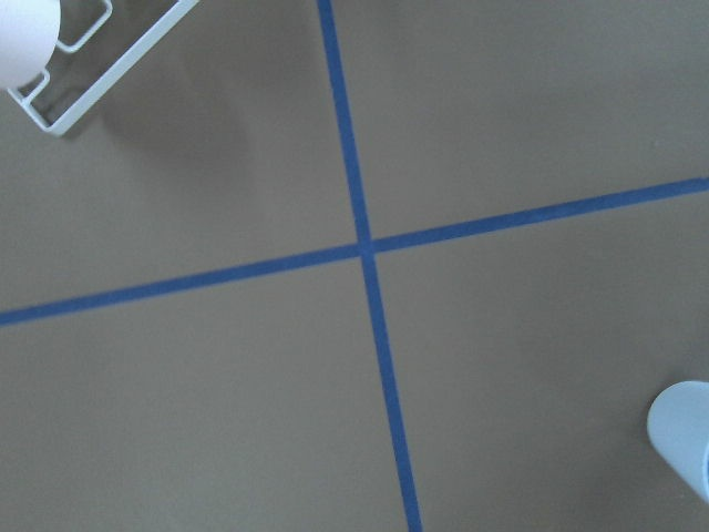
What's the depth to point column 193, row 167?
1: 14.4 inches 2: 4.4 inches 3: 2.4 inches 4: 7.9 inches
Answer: 1
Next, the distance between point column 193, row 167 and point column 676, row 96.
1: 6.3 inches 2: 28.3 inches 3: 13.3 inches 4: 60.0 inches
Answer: 3
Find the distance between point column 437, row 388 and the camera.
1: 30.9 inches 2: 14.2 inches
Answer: 2
